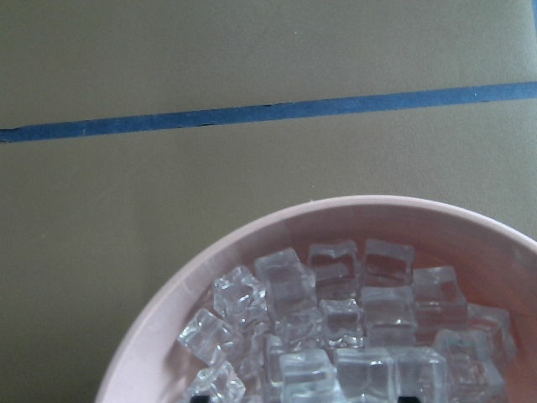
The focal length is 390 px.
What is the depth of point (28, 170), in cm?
24.4
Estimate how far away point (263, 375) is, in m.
0.179
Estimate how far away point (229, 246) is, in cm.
14.1
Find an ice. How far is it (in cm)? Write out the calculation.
Location: (388, 306)
Opposite edges: (388, 287), (389, 345)
Apparent size = sqrt((389 - 388)**2 + (345 - 287)**2) = 58 px
True size ~ 2.6 cm
Distance = focal length * true size / apparent size = 390 * 2.6 / 58 = 17.5 cm
